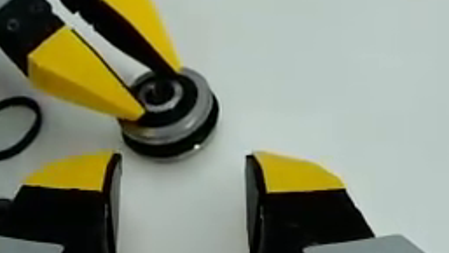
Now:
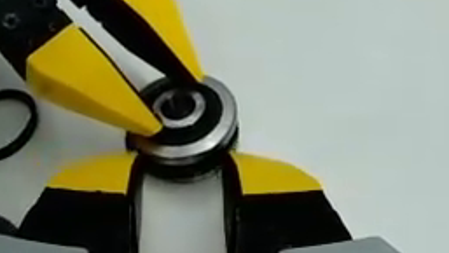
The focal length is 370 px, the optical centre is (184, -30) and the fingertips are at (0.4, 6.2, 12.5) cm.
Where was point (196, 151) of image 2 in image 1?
[176, 131]
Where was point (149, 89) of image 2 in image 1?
[135, 81]
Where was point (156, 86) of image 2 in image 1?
[142, 78]
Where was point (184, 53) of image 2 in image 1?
[163, 48]
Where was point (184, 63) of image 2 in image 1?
[163, 57]
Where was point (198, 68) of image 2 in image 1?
[176, 61]
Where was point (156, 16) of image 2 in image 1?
[138, 17]
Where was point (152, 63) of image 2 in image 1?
[137, 58]
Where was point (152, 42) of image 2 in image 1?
[136, 40]
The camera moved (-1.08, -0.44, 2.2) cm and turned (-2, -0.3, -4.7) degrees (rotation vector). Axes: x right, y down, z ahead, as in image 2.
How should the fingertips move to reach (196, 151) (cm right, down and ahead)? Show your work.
In image 1: (176, 131)
Lens distortion: too large to triangulate
Depth ≈ 11.2 cm
Right of the camera ≈ 0.4 cm
Down from the camera ≈ 6.0 cm
Offset = (right, down, depth) - fingertips = (0.4, 6.0, 11.2) - (0.4, 6.2, 12.5) = (0.0, -0.2, -1.3) cm
Between the fingers? yes
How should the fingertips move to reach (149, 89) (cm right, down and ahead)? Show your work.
In image 1: (135, 81)
Lens distortion: small
Corrected for the turn = (135, 81) rotated by (2, 0.3, 4.7) degrees = (129, 63)
Disparity in y = 63 - 89 = -26 px
Pixels from centre = 63 - (-30) = 93 px
Depth = (focal length · move down - pixels from centre · move ahead) / disparity = (370 · (-0.44) - 93 · 2.2) / (-26) = (-162.8 - 204.6) / (-26) = -367.4 / (-26) = 14.1 cm
Right of the camera ≈ -1.4 cm
Down from the camera ≈ 4.8 cm
Offset = (right, down, depth) - fingertips = (-1.4, 4.8, 14.1) - (0.4, 6.2, 12.5) = (-1.8, -1.4, 1.6) cm
Between the fingers? no
